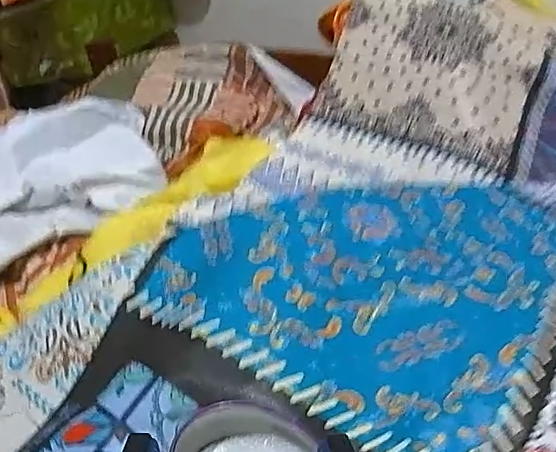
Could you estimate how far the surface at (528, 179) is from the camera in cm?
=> 47.5
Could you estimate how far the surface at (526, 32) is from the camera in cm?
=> 54.2
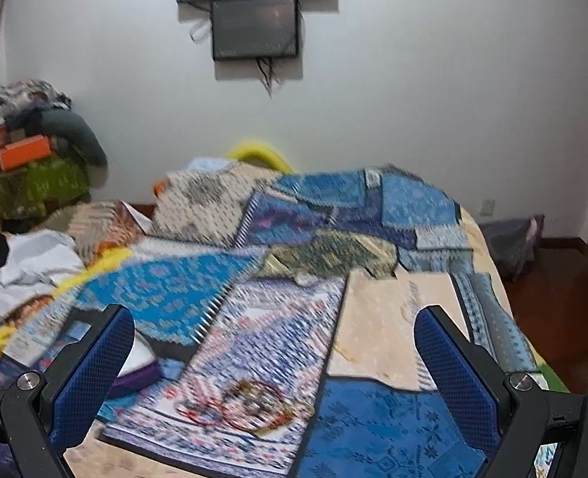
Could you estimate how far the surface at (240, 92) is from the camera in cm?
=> 148.2
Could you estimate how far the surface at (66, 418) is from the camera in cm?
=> 6.1
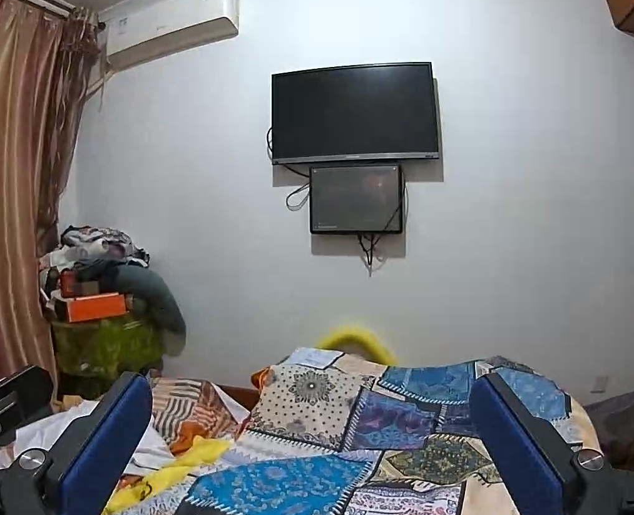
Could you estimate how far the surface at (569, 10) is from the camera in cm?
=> 134.2
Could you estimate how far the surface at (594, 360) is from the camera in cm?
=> 144.0
